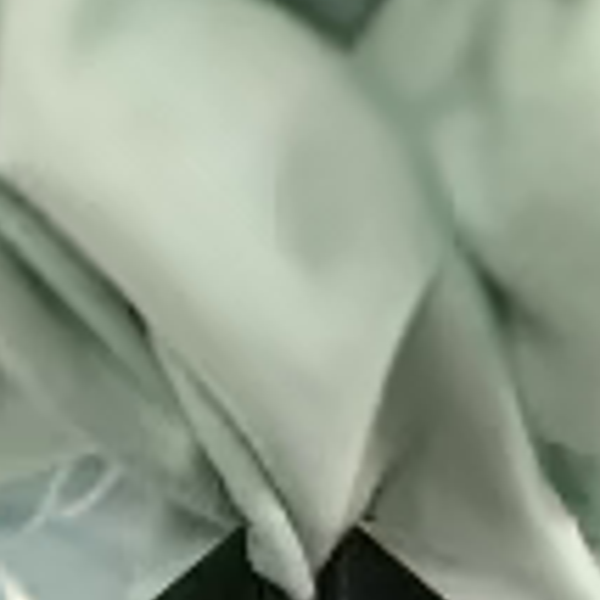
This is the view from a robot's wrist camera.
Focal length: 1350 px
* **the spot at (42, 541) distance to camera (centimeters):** 21.0
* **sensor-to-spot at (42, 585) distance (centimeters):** 21.2
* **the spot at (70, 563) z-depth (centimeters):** 21.4
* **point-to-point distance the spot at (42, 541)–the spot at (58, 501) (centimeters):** 0.7
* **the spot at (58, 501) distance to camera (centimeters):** 21.0
